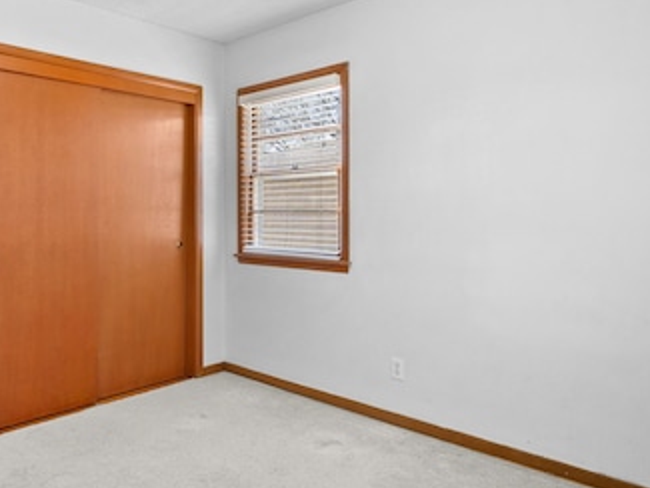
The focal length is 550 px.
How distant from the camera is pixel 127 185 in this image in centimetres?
364

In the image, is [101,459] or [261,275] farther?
[261,275]

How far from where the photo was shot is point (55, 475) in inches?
96.6

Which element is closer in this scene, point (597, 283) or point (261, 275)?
point (597, 283)

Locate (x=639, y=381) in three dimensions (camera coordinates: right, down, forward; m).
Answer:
(1.31, 0.59, 2.76)

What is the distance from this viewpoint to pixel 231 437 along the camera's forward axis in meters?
3.08

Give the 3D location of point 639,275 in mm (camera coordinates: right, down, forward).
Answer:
(1317, 129, 2755)

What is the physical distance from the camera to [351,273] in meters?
3.64

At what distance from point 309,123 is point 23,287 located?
2.18 meters

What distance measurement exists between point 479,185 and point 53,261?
2.52 metres

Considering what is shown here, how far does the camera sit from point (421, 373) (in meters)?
3.37

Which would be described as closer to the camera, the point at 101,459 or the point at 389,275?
the point at 101,459

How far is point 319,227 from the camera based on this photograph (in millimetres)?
3864

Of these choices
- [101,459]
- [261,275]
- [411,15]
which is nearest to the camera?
[101,459]

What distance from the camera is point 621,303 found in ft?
9.16

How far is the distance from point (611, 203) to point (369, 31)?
1.66 m

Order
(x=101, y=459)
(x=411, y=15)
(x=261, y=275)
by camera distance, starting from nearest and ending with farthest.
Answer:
(x=101, y=459)
(x=411, y=15)
(x=261, y=275)

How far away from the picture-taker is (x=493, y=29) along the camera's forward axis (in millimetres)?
3059

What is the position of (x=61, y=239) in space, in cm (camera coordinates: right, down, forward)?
(-168, -3, 320)

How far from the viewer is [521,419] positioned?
3.05m

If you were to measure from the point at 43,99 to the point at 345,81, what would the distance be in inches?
75.2

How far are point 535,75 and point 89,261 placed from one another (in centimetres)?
276

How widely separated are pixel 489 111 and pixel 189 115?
215cm
